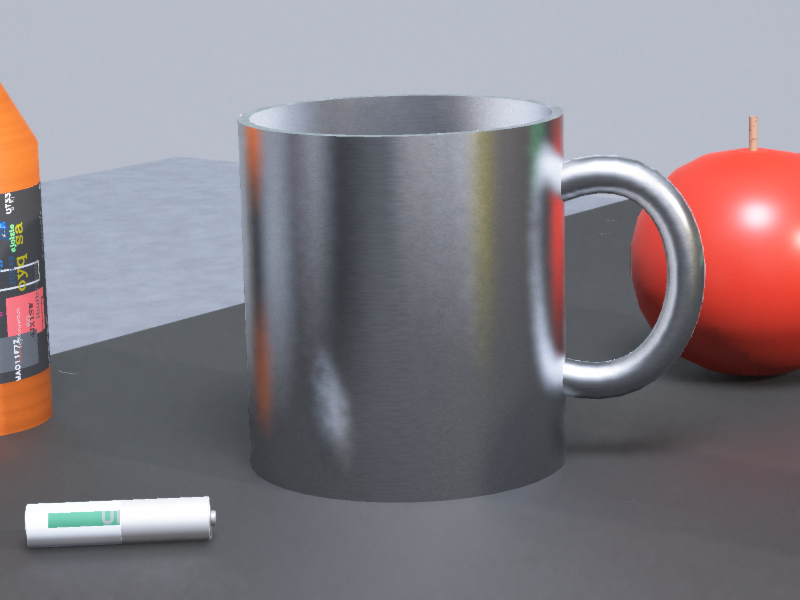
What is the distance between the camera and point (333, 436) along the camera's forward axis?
596mm

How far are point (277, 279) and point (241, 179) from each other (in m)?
0.031

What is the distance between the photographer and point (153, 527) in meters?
0.562

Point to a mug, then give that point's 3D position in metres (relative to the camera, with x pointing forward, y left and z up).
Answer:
(428,293), at (0.585, -0.007, 0.002)

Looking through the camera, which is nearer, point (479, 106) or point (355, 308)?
point (355, 308)

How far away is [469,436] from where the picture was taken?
595 millimetres

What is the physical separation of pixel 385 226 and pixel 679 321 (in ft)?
0.283

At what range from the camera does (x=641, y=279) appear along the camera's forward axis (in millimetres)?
706

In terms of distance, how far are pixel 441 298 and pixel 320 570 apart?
8.1cm

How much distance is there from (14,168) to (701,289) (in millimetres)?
195

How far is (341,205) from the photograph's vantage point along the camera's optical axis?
0.582 meters

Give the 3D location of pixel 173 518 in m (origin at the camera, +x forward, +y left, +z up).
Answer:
(0.562, 0.054, -0.052)

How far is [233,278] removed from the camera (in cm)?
514.2

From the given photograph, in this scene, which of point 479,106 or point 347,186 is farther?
point 479,106

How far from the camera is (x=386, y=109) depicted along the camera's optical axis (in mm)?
657

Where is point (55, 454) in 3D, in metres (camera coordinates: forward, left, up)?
(0.648, 0.095, -0.043)

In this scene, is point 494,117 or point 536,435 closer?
point 536,435

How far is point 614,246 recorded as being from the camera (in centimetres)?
93.1
